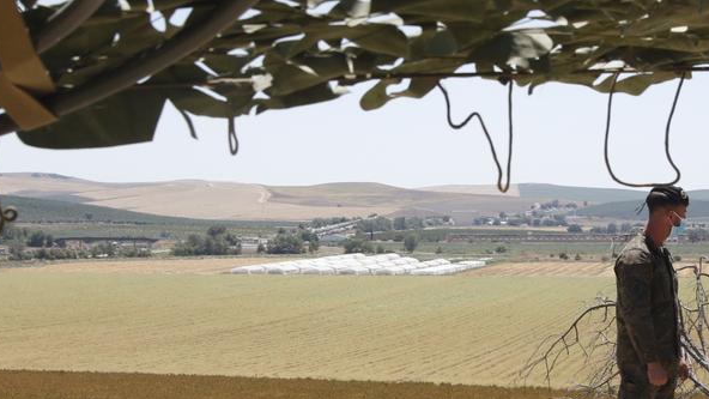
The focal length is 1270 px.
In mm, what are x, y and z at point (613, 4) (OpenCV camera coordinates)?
(739, -557, 3557)

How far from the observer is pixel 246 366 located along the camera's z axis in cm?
4813

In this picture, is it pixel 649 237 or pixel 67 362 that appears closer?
pixel 649 237

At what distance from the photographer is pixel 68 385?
113 feet

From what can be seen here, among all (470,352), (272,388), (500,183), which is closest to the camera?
(500,183)

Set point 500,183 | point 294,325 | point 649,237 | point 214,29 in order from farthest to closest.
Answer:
1. point 294,325
2. point 649,237
3. point 500,183
4. point 214,29

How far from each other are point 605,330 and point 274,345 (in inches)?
1888

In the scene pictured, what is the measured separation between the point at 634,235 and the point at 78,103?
14.1 ft

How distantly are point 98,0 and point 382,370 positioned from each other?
44.4 metres

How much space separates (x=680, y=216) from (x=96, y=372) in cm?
3826

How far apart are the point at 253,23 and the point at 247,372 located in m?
42.8

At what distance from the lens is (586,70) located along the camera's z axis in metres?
4.40

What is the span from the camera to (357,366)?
4866cm

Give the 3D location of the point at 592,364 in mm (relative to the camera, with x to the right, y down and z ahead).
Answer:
(2448, 1705, 12975)

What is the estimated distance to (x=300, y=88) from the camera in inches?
148

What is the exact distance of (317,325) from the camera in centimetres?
7064

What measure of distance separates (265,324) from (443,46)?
2683 inches

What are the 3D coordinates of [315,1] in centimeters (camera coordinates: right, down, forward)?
(-10, -49, 318)

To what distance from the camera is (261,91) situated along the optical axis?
3.71 m

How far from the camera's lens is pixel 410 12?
3.32 metres

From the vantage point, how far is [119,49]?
3.38 metres

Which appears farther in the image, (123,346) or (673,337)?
(123,346)

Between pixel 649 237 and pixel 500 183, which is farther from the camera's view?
pixel 649 237
